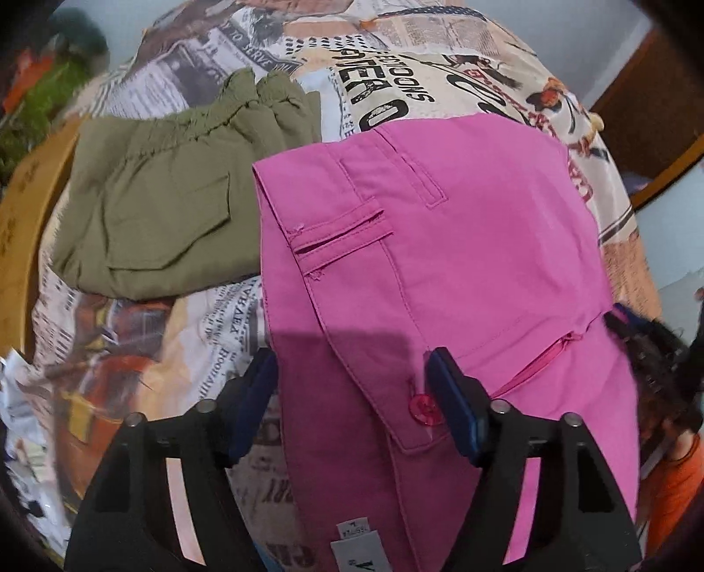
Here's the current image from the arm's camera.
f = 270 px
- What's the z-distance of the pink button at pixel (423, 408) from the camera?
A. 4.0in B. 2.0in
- A
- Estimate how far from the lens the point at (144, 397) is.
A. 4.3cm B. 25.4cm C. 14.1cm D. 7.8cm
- C
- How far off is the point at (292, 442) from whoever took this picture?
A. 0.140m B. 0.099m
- B
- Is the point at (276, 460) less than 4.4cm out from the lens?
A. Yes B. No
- B
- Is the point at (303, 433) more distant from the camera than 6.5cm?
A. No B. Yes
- B
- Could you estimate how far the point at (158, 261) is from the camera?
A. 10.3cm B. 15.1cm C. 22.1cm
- B
